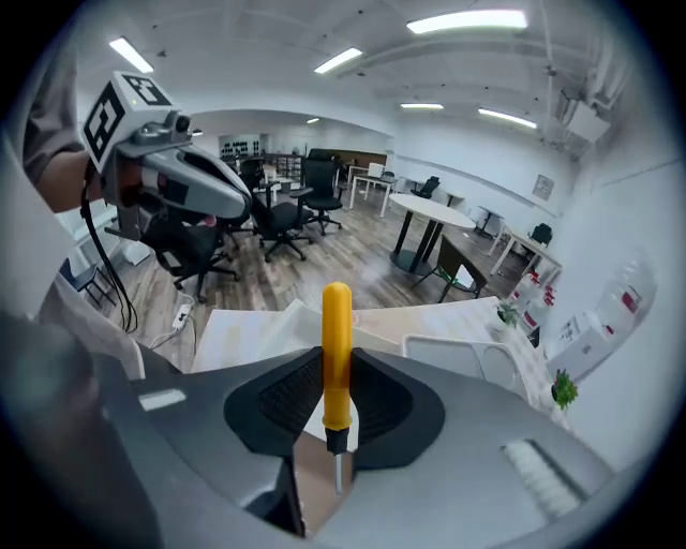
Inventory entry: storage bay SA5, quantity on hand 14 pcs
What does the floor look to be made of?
Wood or wood-look planks

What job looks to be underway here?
Someone seems to be using handheld grippers to handle a screwdriver over a table.

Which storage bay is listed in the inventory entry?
The entry lists storage bay SA5.

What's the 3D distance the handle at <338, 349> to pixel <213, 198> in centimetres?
19 centimetres

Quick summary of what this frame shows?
A wide fisheye view of an office-like room with desks and black chairs, with a yellow-handled screwdriver held in the gripper up front and another handheld device at the left.

